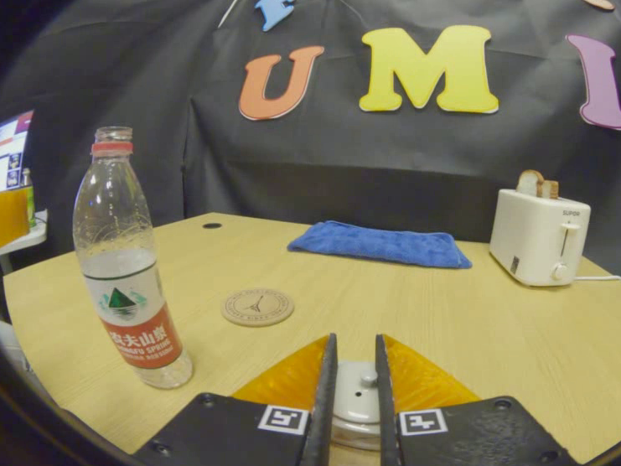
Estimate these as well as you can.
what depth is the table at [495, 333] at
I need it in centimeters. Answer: The table at [495, 333] sits about 22.8 centimeters away.
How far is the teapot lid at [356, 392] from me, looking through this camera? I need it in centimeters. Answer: Depth: 9.1 centimeters.
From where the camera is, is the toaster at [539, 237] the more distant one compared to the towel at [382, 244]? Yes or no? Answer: No
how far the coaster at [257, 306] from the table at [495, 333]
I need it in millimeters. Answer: Somewhere around 284 millimeters.
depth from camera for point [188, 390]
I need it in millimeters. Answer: It's about 169 millimeters away.
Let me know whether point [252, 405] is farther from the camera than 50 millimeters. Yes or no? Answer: Yes
